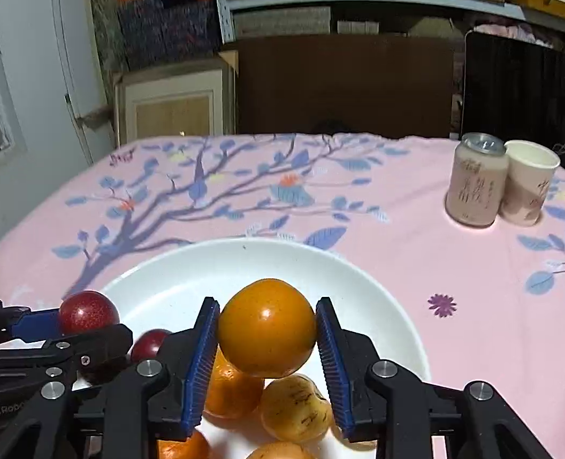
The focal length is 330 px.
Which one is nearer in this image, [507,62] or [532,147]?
[532,147]

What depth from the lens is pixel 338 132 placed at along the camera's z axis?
1.206 meters

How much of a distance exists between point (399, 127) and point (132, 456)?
125.2 centimetres

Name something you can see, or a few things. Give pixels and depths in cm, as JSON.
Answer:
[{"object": "pale paper cup", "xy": [529, 188], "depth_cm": 28.6}, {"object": "can", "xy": [478, 188], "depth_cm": 30.0}]

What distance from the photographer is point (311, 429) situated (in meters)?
0.151

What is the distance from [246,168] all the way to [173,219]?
0.144 m

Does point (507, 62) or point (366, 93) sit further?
point (366, 93)

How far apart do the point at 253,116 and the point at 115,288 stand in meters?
1.131

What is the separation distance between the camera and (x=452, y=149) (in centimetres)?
47.9

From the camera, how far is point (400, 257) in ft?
0.998

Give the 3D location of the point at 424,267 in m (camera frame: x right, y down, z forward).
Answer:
(0.134, 0.036, 0.289)

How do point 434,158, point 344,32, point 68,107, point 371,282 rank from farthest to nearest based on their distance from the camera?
1. point 68,107
2. point 344,32
3. point 434,158
4. point 371,282

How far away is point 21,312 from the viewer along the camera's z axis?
0.476 ft

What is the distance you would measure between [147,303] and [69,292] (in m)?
0.118

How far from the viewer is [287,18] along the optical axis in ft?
3.570

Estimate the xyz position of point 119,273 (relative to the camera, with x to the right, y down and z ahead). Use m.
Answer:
(-0.169, 0.047, 0.312)

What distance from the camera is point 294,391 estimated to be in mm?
161

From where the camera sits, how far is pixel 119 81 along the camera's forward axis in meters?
1.328
